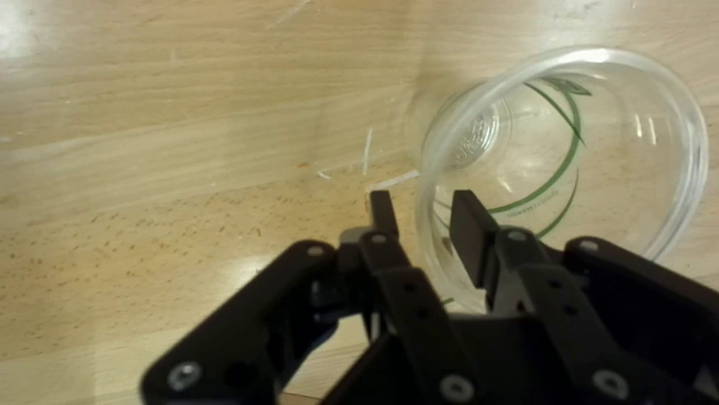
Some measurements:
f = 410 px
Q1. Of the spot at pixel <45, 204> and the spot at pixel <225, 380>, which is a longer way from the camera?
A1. The spot at pixel <45, 204>.

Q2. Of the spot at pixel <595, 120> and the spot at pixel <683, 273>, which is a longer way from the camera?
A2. The spot at pixel <683, 273>.

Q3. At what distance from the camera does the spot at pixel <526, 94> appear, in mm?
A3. About 240 mm.

